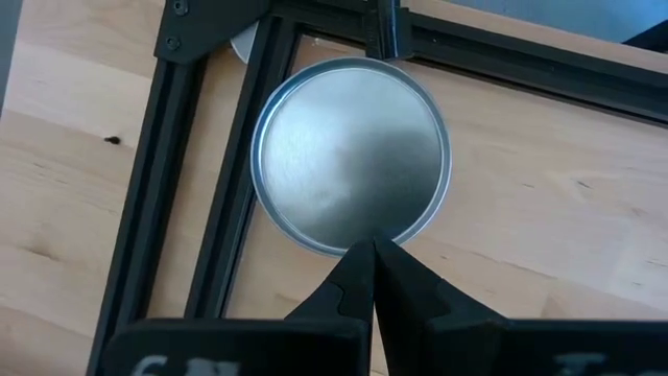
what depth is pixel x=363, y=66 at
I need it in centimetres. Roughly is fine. 12 cm
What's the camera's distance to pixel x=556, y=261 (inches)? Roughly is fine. 8 in
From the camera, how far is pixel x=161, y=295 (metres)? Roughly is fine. 0.23 m
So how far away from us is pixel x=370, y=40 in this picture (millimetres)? 180 mm
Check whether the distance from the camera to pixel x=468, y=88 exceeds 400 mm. no
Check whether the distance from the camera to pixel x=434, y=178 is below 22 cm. yes
